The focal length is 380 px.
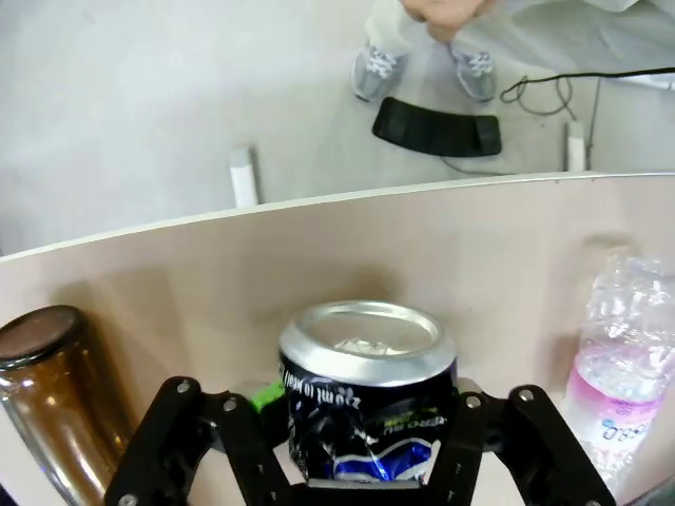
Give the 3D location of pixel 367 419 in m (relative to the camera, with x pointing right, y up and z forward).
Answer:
(0.006, -0.039, 0.096)

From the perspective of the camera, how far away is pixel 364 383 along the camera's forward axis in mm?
95

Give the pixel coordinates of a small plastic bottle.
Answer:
[622, 359]

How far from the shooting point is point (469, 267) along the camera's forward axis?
13.7 cm

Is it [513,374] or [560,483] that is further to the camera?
[513,374]

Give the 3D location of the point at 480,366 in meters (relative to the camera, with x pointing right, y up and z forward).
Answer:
(0.058, -0.041, 0.154)

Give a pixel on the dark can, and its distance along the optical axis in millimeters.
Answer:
(368,405), 96 millimeters

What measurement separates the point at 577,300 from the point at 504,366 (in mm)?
44

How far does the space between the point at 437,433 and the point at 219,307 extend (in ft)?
0.283

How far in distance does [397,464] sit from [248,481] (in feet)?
0.144

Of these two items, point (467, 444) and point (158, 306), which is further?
point (158, 306)

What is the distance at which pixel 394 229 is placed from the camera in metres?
0.130

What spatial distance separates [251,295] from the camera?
0.438 feet

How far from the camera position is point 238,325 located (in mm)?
137

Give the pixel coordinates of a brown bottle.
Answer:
(42, 391)

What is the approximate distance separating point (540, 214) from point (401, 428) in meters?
0.095

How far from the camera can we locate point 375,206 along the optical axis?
0.126 meters

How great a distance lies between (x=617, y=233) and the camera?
0.453 feet

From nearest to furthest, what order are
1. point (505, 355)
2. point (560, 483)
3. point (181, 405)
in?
point (560, 483)
point (181, 405)
point (505, 355)

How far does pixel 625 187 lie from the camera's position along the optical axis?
0.429 feet
